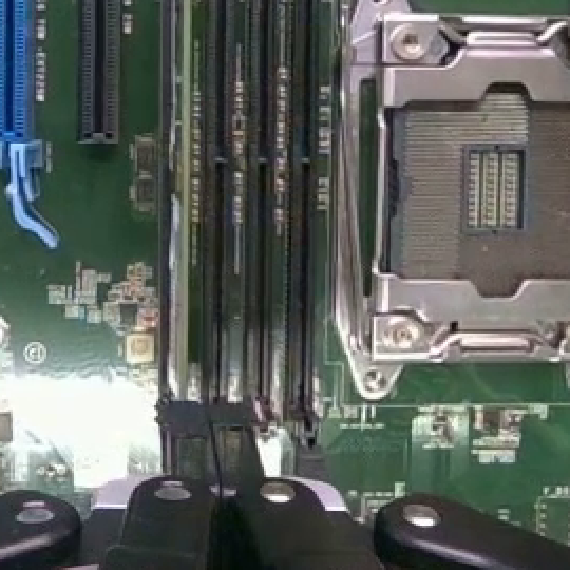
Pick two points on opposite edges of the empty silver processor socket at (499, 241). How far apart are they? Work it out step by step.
Real size ≈ 8.3 cm
Opposite edges: (498, 18), (501, 362)
Apparent size = √((501 - 498)² + (362 - 18)²) = 344 px
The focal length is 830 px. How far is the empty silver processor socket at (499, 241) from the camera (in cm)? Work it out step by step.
Distance = focal length · real size / apparent size = 830 · 8.3 / 344 = 20.0 cm
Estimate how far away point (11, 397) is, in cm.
20.1
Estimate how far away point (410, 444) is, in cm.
20.5
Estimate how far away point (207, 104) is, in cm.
19.8
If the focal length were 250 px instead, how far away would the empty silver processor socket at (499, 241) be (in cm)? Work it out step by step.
Distance = focal length · real size / apparent size = 250 · 8.3 / 344 = 6.0 cm
